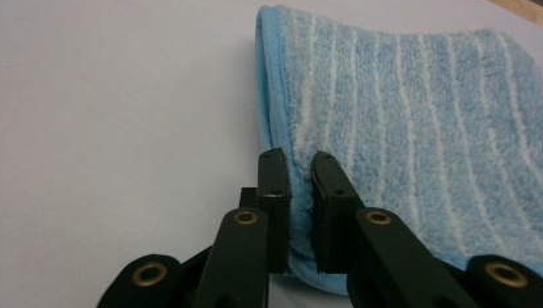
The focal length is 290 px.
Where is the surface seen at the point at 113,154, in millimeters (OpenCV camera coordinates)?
(-72, 0, 128)

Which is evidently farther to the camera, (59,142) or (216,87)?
(216,87)

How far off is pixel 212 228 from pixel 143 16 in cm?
14.0

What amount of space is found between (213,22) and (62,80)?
3.64 inches

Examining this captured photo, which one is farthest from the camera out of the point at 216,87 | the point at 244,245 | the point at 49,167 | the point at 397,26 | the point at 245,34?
the point at 397,26

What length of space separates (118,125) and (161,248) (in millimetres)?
64

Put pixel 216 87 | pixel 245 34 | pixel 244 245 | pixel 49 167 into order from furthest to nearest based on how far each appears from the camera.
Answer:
pixel 245 34 → pixel 216 87 → pixel 49 167 → pixel 244 245

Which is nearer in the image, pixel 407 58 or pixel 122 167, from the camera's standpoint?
pixel 122 167

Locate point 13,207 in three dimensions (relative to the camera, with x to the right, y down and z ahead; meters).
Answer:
(-0.102, 0.021, 0.111)

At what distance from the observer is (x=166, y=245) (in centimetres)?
11.3

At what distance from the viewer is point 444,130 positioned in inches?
5.72

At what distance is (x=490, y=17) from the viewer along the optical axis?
0.240 metres

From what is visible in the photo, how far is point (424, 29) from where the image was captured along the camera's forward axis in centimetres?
21.6

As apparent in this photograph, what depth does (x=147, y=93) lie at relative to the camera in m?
0.147

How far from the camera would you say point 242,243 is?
6.0 centimetres

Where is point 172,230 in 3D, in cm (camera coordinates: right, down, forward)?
(-4.1, 3.1, 11.7)

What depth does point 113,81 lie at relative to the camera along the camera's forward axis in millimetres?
147

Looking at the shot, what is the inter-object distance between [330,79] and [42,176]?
0.138m

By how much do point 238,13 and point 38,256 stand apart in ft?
0.557

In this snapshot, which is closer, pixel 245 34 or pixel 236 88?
pixel 236 88

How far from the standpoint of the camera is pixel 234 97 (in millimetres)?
155

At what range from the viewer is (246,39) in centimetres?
17.8

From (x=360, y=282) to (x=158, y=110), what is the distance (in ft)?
0.397
